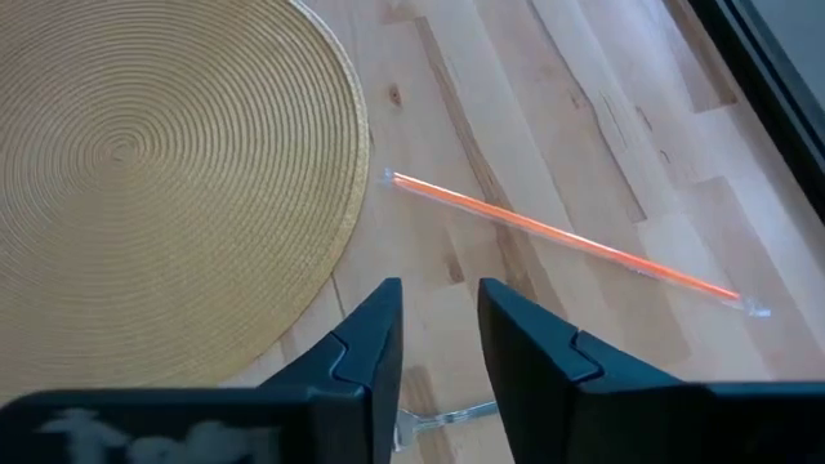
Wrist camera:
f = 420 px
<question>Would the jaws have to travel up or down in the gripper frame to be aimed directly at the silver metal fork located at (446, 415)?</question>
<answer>In the gripper's own frame, the vertical direction toward the silver metal fork located at (446, 415) is down.</answer>
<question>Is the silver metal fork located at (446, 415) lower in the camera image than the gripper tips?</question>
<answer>Yes.</answer>
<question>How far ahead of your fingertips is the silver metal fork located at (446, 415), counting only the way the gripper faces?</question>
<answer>The silver metal fork located at (446, 415) is 11 cm ahead.</answer>
